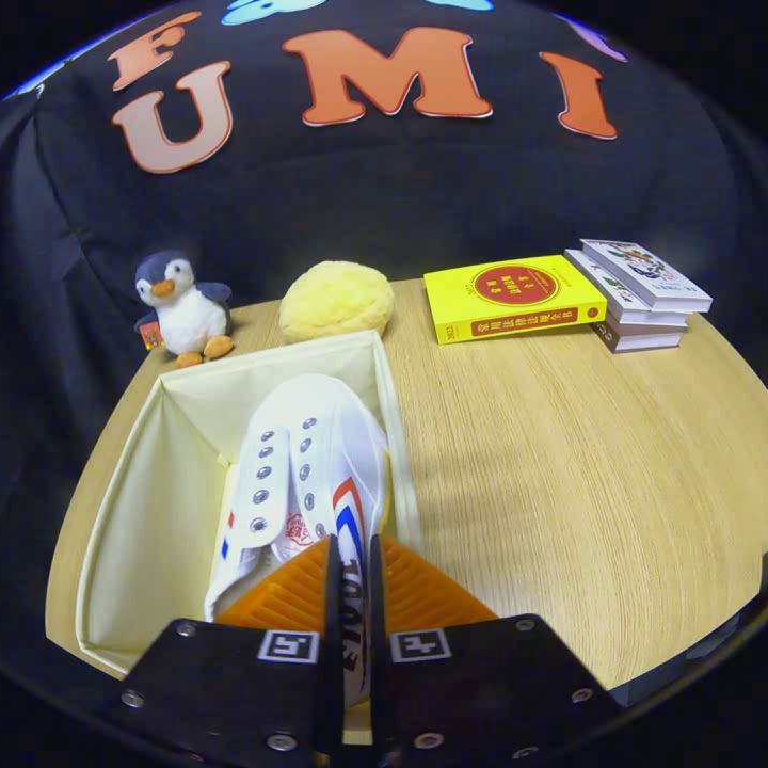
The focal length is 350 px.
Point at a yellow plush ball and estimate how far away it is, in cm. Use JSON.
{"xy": [339, 297], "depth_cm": 43.8}
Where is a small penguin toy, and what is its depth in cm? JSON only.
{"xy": [188, 302], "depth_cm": 52.0}
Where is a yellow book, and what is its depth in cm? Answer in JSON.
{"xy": [520, 294], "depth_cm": 45.0}
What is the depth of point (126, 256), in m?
0.710
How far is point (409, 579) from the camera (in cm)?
10.3
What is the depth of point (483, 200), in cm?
56.0
